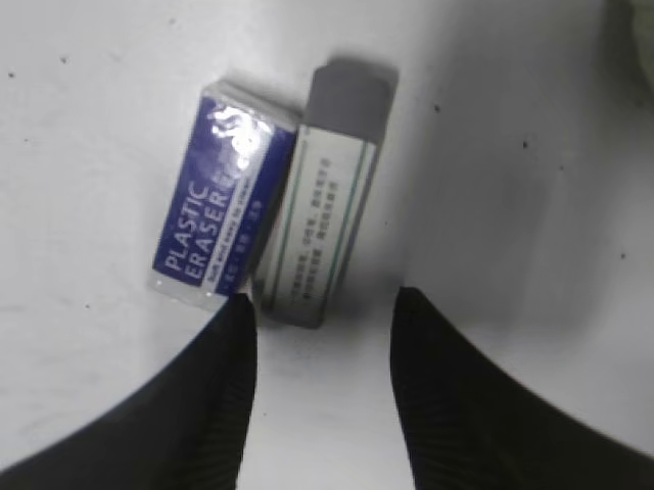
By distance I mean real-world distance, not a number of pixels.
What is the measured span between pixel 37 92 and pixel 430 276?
0.088m

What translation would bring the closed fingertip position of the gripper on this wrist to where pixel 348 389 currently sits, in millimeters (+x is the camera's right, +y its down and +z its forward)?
(6, 15, 3)

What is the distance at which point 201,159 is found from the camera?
3.81 inches

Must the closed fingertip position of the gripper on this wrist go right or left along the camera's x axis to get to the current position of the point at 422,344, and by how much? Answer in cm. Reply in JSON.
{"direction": "right", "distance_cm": 1.8}

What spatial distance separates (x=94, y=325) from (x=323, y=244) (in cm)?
6.2

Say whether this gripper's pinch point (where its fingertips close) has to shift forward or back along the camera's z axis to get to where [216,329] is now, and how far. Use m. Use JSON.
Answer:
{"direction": "back", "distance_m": 0.023}

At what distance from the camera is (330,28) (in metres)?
0.091

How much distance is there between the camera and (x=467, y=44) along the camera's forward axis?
0.090m

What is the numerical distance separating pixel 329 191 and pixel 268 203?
0.013m

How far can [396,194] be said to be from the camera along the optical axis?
0.103 metres

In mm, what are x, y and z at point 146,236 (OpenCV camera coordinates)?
(-40, 2, 111)

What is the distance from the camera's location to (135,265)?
0.374ft

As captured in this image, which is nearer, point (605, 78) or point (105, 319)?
point (605, 78)

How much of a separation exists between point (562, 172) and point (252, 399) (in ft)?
0.272

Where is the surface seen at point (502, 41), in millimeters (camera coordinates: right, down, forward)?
(31, -33, 89)

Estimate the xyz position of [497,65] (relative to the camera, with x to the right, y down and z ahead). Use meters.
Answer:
(0.030, -0.029, 0.091)

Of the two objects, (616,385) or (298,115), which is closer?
(298,115)

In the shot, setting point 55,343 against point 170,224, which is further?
point 55,343

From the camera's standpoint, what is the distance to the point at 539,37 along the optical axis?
89mm

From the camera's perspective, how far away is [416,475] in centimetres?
10.1

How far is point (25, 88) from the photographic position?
9.9 centimetres

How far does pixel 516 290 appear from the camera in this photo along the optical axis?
0.360ft

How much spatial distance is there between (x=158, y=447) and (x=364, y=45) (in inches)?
2.85

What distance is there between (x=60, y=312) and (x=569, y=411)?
0.411 ft

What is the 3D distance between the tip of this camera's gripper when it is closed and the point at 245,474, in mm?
51
